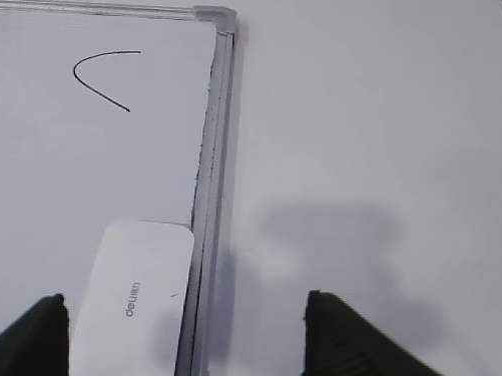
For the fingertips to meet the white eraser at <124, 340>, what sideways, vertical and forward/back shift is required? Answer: I'd say 1.2 inches left, 4.0 inches down and 5.0 inches forward.
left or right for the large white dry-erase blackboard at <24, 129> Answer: It's left for the large white dry-erase blackboard at <24, 129>.
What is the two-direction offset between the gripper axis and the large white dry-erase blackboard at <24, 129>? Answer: Aligning the claw with the large white dry-erase blackboard at <24, 129> in the gripper frame takes 5.3 inches left and 1.3 inches down.
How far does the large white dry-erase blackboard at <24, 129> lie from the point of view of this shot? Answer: About 17.1 inches from the camera.
